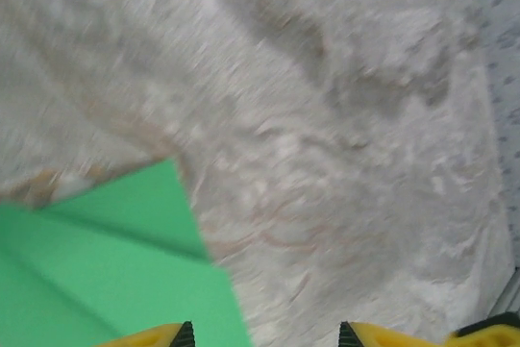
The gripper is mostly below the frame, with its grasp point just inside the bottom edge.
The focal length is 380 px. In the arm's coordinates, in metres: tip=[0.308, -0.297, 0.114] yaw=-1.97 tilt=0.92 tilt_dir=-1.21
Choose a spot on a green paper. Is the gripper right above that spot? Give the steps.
Green paper: at (144, 206)
Where the gripper would land: (114, 303)
Offset right in the picture ≈ 0.012 m
Offset up in the picture ≈ 0.044 m
Picture right, in the arm's axes = (cos(yaw), sin(yaw)) = (cos(-1.97), sin(-1.97)) = (-0.389, -0.921)
Picture up, in the arm's axes = (-sin(yaw), cos(yaw)) = (0.921, -0.389)
Move = offset right × picture right + offset up × picture up = 0.012 × (-0.389, -0.921) + 0.044 × (0.921, -0.389) = (0.036, -0.028) m
Goal = tip + move = (0.308, -0.297) + (0.036, -0.028) = (0.344, -0.325) m
Length of the move = √(0.036² + (-0.028)²) = 0.046 m
Lined up (within 0.02 m)? 0.046 ≥ 0.02, so no
